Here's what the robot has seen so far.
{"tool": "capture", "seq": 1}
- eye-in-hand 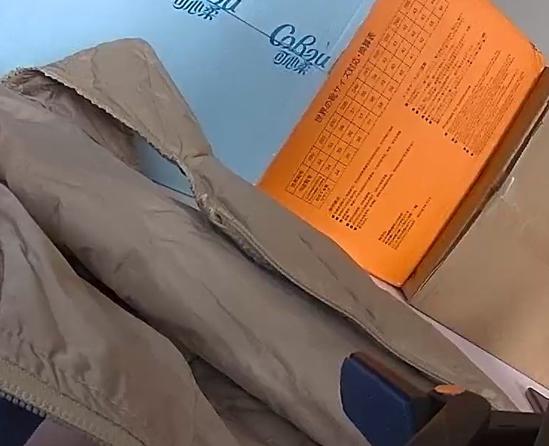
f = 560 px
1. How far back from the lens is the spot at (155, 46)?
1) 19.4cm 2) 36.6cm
2
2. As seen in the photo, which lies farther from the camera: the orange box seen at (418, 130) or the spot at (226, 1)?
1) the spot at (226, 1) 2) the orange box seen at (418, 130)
2
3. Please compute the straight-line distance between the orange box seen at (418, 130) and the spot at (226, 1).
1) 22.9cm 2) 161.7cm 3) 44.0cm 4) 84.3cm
1
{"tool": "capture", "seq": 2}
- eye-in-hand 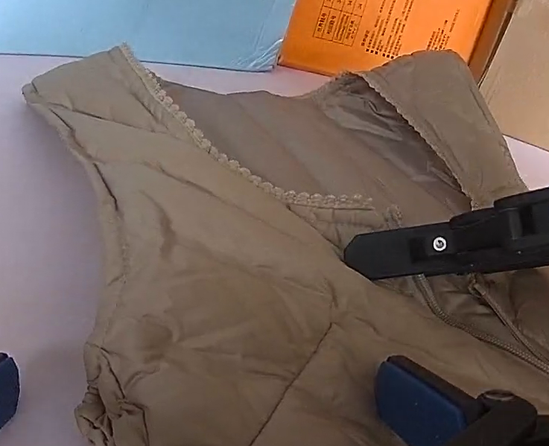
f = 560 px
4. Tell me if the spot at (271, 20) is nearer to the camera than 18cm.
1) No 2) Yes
1
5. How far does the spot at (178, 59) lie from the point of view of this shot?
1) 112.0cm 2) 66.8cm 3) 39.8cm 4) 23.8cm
3
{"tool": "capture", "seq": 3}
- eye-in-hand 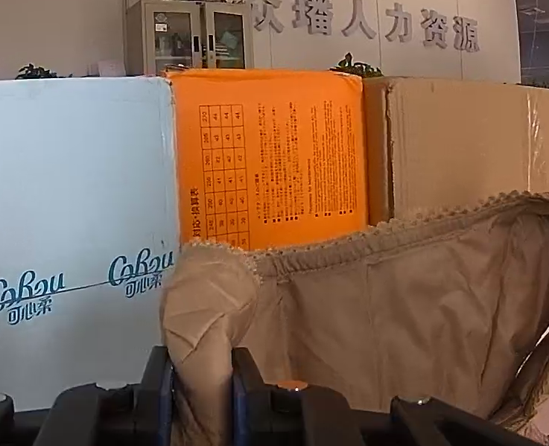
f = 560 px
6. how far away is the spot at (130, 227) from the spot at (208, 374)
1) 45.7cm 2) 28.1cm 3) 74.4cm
2
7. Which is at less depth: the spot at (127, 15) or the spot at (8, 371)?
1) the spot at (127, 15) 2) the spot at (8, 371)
2
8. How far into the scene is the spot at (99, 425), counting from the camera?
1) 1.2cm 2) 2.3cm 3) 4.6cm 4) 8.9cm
4
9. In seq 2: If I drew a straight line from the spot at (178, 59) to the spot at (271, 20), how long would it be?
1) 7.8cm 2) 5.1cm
1
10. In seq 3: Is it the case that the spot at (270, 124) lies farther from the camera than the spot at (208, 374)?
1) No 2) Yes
2
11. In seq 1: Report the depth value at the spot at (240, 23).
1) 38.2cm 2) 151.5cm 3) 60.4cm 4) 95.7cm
1
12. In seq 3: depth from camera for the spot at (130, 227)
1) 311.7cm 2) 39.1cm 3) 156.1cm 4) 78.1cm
2
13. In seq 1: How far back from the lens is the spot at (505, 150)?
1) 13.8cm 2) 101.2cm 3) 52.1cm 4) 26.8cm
3
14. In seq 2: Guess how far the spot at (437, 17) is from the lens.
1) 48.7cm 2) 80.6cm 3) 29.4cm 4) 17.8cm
1
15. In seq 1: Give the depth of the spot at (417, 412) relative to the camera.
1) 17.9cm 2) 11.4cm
2
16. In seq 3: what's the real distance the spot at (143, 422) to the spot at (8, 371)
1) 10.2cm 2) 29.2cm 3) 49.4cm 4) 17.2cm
2
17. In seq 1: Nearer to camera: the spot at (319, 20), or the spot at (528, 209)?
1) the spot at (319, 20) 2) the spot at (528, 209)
1
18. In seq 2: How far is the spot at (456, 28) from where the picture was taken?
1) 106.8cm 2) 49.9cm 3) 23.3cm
2
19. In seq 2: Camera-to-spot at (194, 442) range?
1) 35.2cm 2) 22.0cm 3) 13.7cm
3
